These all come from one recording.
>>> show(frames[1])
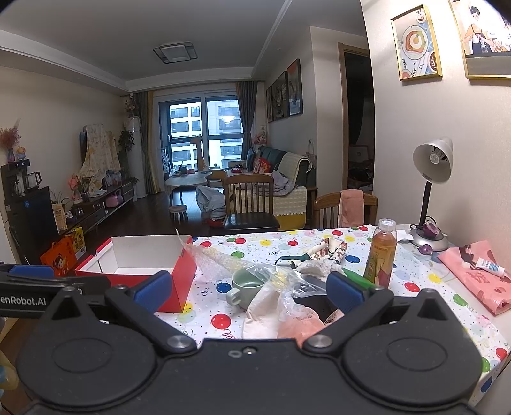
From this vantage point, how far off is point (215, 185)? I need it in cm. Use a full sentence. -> The z-distance from the camera to point (215, 185) is 472.6 centimeters.
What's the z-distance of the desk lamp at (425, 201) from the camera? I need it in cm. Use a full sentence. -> In this image, the depth of the desk lamp at (425, 201) is roughly 72.2 centimeters.
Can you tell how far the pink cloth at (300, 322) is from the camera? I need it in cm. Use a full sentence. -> The distance from the camera to the pink cloth at (300, 322) comes out to 34.8 centimeters.
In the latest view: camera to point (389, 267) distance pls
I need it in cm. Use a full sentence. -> Point (389, 267) sits 47.5 centimeters from the camera.
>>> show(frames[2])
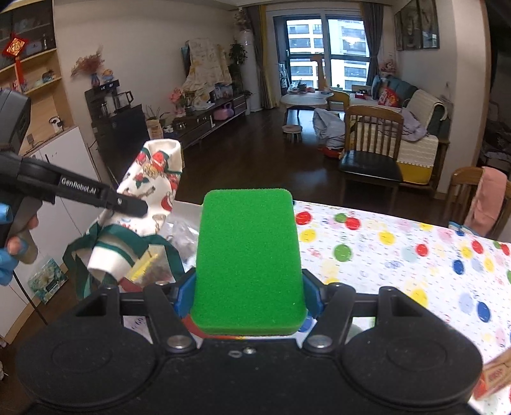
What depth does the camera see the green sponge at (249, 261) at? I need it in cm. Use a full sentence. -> The green sponge at (249, 261) lies at roughly 13.5 centimeters from the camera.
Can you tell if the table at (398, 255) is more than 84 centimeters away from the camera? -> no
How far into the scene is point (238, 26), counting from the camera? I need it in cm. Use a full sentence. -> The distance from the camera to point (238, 26) is 346.2 centimeters.
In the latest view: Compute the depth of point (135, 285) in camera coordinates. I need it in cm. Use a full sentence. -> Relative to the camera, point (135, 285) sits at a depth of 34.6 centimeters.
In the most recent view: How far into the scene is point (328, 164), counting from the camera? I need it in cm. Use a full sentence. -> The depth of point (328, 164) is 234.9 centimeters.
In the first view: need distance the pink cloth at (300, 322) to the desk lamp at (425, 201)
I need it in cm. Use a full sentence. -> The segment joining the pink cloth at (300, 322) and the desk lamp at (425, 201) has a length of 72.9 centimeters.
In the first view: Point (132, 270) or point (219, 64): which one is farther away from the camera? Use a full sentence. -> Checking point (132, 270) against point (219, 64), the farther from the camera turns out to be point (219, 64).
